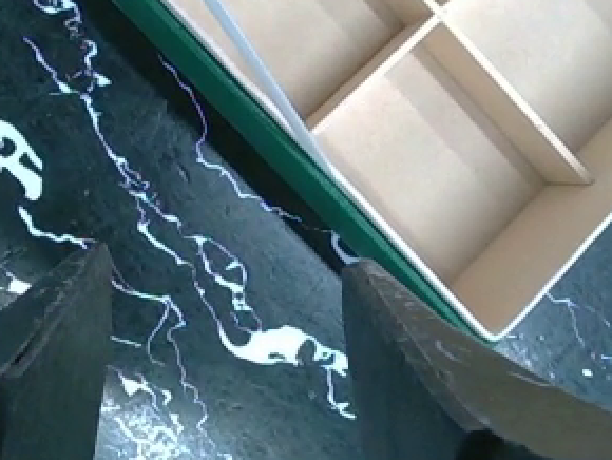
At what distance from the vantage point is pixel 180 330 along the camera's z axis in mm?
309

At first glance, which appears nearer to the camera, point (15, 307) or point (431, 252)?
point (15, 307)

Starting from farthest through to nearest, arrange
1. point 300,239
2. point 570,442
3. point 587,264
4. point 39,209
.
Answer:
point 587,264 > point 300,239 > point 39,209 > point 570,442

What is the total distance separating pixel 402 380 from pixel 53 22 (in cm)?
23.6

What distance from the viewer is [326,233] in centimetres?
31.8

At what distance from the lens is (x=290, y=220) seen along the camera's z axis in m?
0.315

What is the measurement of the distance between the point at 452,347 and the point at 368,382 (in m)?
0.024

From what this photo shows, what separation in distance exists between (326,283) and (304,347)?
0.025 metres

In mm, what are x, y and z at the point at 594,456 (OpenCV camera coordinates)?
(22, 18, 67)

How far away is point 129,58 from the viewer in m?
0.297

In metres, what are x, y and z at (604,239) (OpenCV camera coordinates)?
(0.120, 0.003, 0.344)

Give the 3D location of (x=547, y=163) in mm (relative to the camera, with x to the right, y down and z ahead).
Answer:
(89, -25, 312)

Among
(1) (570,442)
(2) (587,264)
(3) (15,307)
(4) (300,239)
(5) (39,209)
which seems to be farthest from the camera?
(2) (587,264)

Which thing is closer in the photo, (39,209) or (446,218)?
(39,209)

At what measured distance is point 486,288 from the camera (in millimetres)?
298

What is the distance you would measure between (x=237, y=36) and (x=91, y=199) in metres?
0.117

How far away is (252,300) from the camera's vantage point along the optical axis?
1.031 feet

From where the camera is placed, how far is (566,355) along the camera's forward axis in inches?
13.53

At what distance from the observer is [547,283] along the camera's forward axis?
0.270m

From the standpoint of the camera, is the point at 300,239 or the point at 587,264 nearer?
the point at 300,239

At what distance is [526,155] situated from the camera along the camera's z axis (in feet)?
1.055

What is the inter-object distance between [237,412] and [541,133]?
0.498 feet

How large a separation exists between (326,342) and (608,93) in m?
0.149
